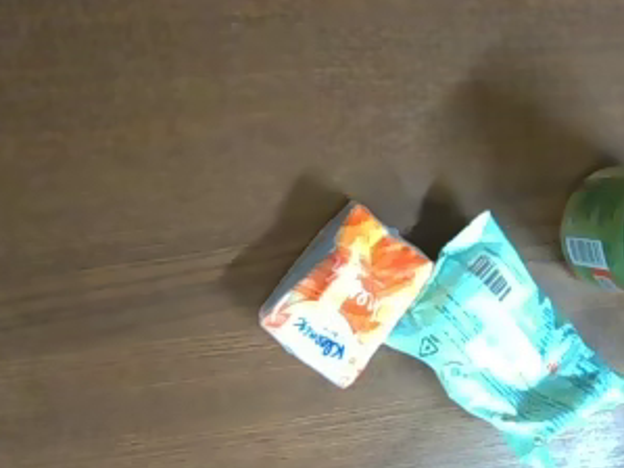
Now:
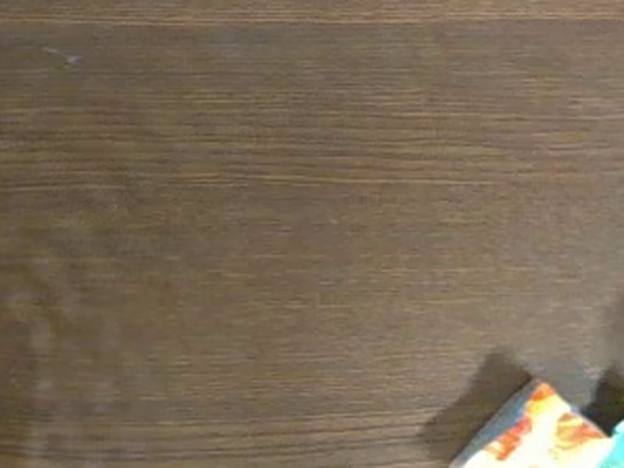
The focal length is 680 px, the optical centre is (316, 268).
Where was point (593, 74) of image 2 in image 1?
out of view
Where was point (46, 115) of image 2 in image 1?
out of view
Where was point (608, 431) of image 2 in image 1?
[432, 254]
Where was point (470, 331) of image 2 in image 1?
[273, 151]
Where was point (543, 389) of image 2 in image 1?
[358, 213]
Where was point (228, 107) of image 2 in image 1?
out of view
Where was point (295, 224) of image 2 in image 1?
[35, 27]
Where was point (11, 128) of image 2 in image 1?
out of view
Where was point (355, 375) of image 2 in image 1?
[136, 216]
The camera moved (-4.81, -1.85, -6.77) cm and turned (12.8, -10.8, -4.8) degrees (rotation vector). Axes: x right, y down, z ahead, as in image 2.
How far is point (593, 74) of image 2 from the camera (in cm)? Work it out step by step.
Same point in image 1: out of view, so can't triangulate
Estimated depth ~ 42.5 cm
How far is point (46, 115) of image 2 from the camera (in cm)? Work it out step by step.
Same point in image 1: out of view, so can't triangulate
Estimated depth ~ 42.5 cm
